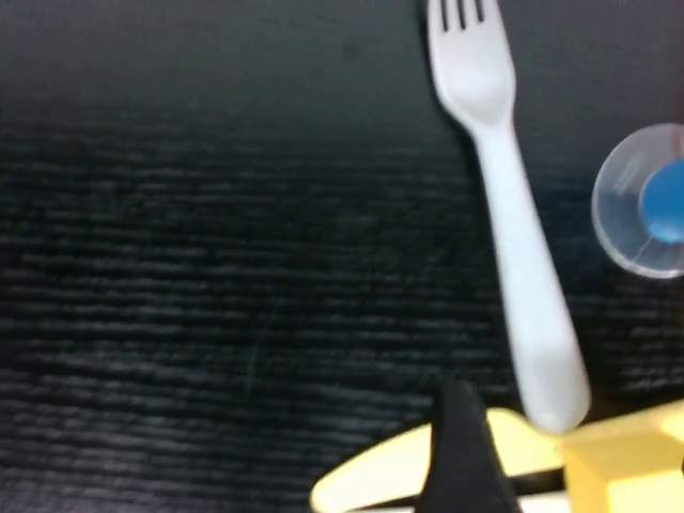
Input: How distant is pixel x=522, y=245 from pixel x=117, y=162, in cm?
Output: Looks like 14cm.
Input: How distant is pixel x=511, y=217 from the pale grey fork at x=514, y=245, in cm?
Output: Looks like 1cm.
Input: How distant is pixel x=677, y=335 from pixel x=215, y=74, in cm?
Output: Looks like 19cm.
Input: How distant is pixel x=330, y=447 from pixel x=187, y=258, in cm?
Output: Looks like 8cm.
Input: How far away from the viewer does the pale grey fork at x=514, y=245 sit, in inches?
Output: Somewhere near 9in.
